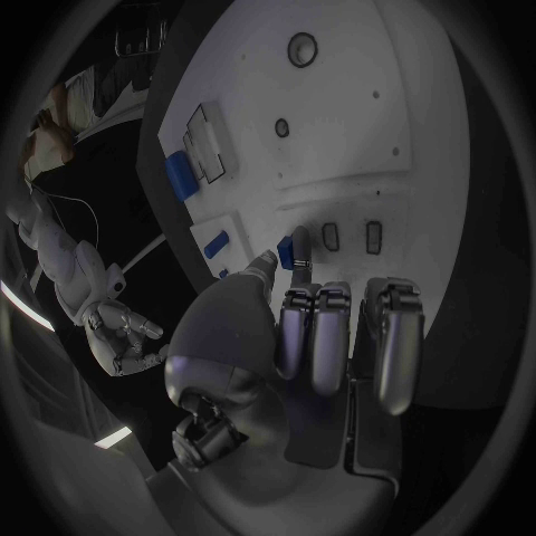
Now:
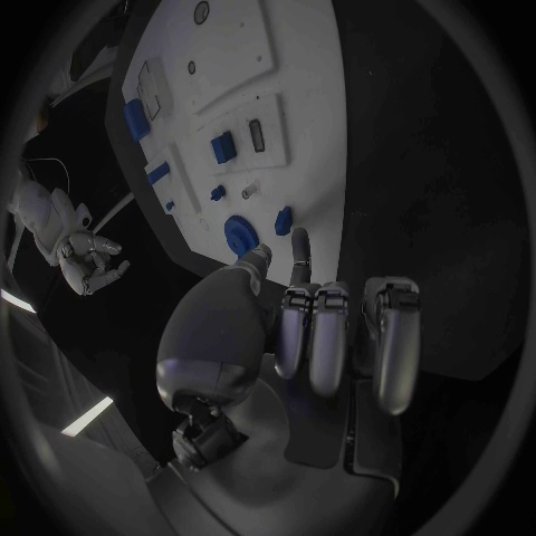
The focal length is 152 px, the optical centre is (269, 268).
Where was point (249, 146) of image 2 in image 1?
[360, 246]
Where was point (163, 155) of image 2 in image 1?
[221, 223]
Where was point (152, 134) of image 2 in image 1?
[201, 194]
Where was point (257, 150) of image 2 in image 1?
[369, 251]
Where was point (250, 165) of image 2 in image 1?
[357, 265]
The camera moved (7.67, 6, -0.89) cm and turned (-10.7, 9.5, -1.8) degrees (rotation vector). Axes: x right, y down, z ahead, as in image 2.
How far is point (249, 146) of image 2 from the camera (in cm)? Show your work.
Match in image 1: (360, 246)
Lens distortion: too large to triangulate
Estimated depth ≈ 12.9 cm
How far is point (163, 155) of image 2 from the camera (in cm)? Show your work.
Match in image 1: (221, 223)
Lens distortion: too large to triangulate
Estimated depth ≈ 19.1 cm
